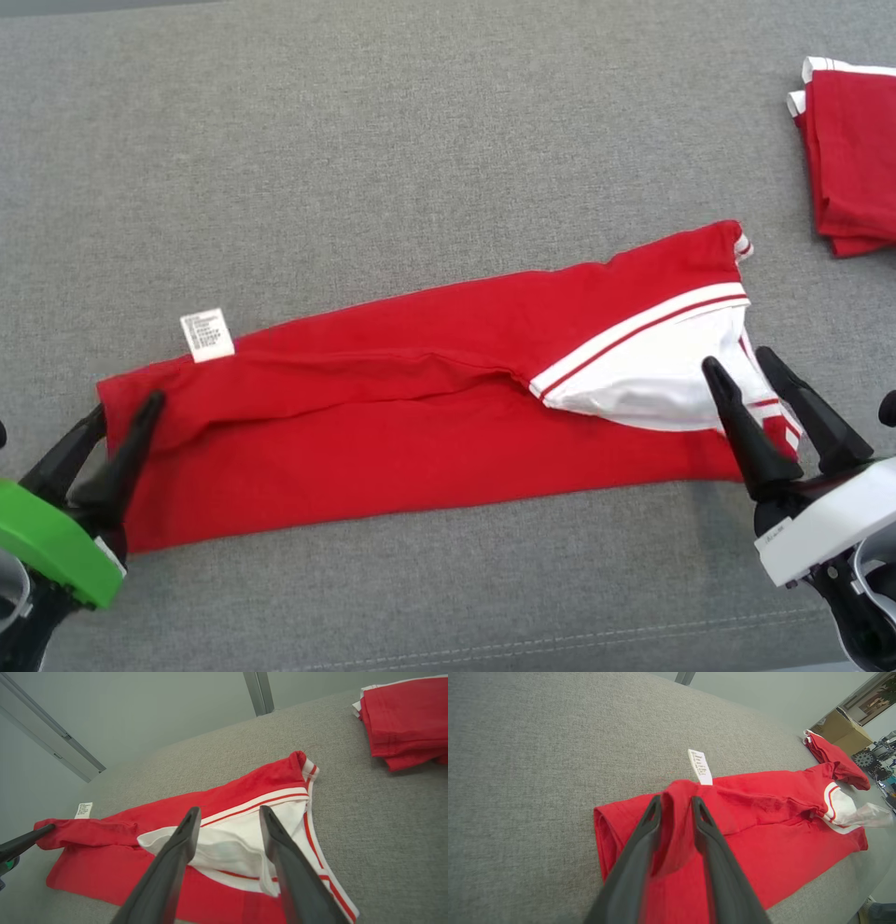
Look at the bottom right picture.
1. Depth to the cardboard box near (843, 731), please. No need to be exact.
roughly 909mm
2. Quick one: depth of the surface at (754, 827)? No need to be exact.
roughly 198mm
3. depth of the surface at (786, 818)
No need to be exact.
roughly 223mm
